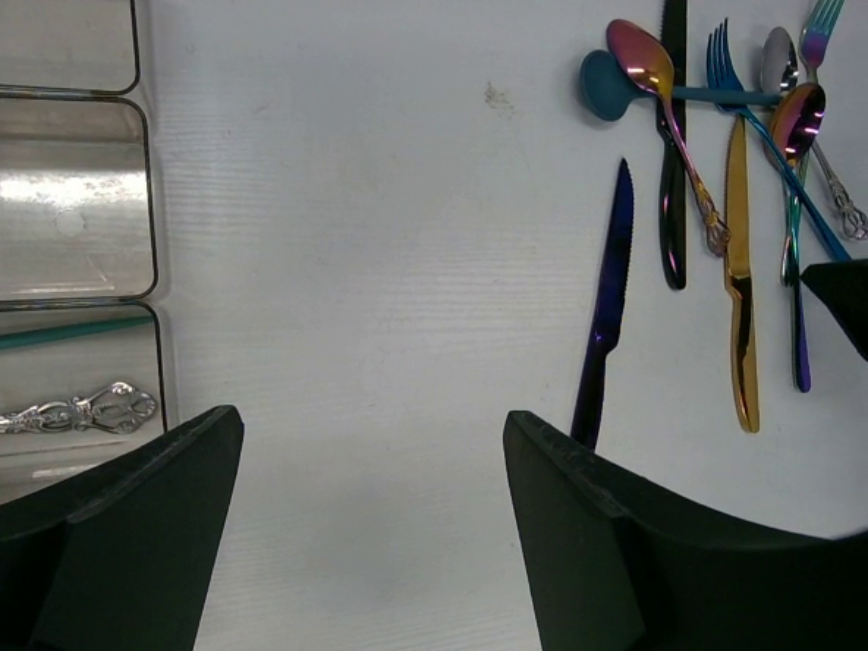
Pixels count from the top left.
**If the silver utensil near <120, 408> slid straight toward the gripper, which way would it move across this image, right or left?**
right

**From the camera's spot, on which side of the blue fork near <719, 68> should I tell someone to look for the silver utensil near <120, 408>, left or right?**
left

